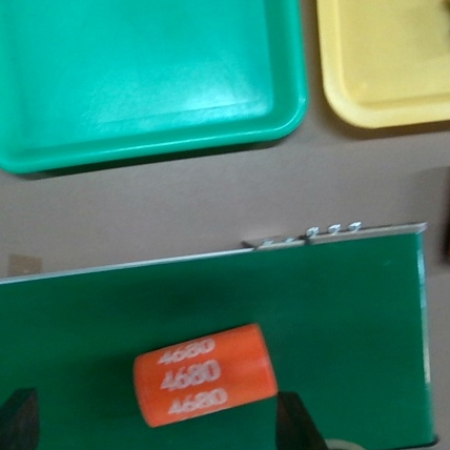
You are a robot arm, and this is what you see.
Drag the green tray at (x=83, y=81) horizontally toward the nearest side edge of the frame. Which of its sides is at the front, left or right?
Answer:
Left
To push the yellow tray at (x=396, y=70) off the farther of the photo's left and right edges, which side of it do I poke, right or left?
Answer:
Right
